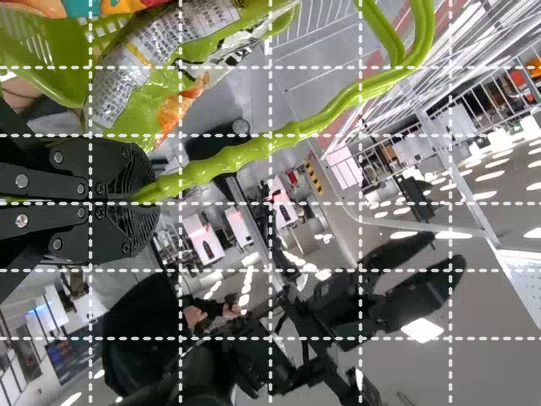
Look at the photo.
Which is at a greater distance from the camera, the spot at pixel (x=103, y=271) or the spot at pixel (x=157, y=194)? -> spot at pixel (x=103, y=271)
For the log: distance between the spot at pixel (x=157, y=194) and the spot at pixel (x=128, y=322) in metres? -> 1.38
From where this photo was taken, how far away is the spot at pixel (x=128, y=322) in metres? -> 1.35
